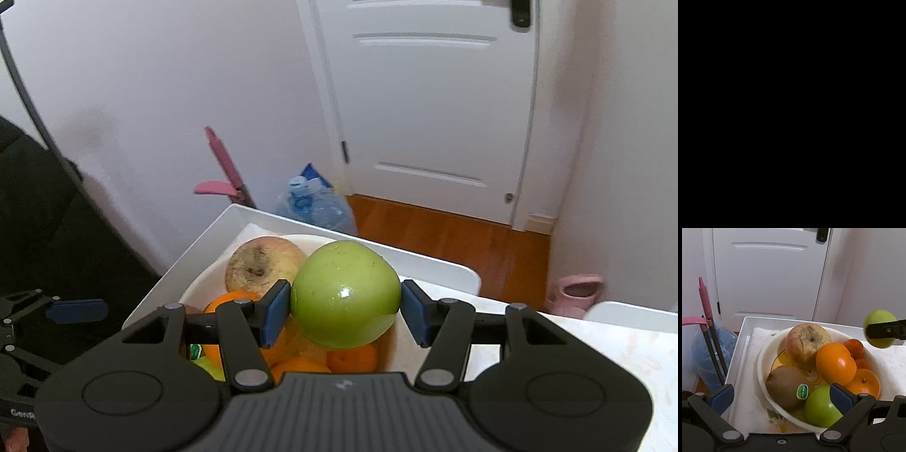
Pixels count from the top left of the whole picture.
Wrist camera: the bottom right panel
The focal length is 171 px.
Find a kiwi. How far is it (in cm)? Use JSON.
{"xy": [786, 387], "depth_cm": 19.5}
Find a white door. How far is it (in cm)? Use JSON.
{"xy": [770, 257], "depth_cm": 102.5}
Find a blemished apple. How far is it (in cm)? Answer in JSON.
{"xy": [807, 342], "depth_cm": 25.0}
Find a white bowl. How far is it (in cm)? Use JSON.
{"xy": [761, 372], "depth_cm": 23.8}
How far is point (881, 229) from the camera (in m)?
0.605
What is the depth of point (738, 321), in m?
1.404
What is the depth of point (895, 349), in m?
0.357
